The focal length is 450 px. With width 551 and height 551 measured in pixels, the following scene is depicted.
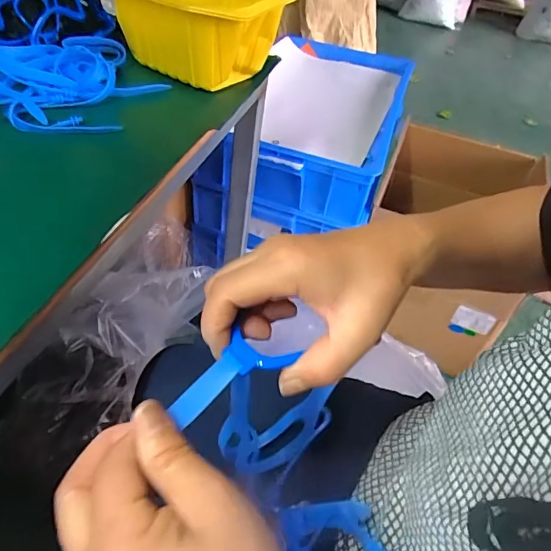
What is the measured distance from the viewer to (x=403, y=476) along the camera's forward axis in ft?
1.048

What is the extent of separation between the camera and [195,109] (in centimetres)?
60.2

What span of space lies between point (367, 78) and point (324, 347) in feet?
3.835

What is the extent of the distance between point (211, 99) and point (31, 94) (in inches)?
8.72

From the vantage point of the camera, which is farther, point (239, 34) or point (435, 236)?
point (239, 34)

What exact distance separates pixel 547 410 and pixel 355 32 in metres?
1.614

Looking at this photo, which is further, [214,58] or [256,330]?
[214,58]

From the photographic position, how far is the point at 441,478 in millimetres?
282

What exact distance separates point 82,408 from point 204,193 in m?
0.500

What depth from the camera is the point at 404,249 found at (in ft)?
0.843

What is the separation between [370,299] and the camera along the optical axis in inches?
9.35

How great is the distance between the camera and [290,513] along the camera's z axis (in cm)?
31.9

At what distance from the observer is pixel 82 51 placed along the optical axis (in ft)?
1.869

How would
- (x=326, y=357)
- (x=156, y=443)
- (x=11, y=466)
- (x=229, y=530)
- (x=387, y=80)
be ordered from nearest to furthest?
(x=229, y=530) < (x=156, y=443) < (x=326, y=357) < (x=11, y=466) < (x=387, y=80)

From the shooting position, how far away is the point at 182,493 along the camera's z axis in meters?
0.190

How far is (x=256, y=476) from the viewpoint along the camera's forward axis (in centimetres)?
42.0

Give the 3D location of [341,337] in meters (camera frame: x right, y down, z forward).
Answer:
(0.033, 0.031, 0.234)

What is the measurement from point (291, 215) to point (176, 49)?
1.502ft

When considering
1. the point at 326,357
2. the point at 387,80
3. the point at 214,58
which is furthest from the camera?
the point at 387,80

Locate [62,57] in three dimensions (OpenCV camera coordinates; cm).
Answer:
(-27.9, -28.6, 56.4)

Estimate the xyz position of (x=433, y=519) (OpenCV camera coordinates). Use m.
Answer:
(0.089, 0.137, 0.274)

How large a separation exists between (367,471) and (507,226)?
8.70 inches

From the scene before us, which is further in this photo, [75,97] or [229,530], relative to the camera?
[75,97]
